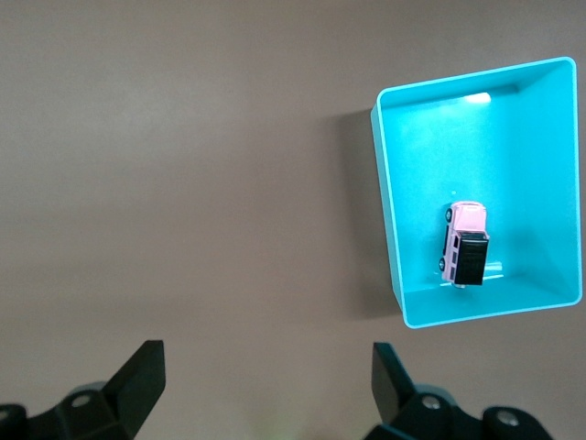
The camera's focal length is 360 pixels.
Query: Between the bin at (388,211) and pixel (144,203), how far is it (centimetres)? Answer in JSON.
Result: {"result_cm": 37.9}
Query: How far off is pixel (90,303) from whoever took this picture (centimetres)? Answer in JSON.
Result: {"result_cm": 59.6}
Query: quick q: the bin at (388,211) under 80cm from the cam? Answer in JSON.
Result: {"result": true}
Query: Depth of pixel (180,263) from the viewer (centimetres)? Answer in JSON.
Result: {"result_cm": 57.9}
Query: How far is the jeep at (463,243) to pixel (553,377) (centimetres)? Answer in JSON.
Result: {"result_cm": 30.4}
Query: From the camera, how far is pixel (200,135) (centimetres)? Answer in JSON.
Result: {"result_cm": 54.5}
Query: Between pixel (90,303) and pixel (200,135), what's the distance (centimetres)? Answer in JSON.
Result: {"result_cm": 34.3}
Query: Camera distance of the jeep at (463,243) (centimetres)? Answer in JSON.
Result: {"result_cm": 51.5}
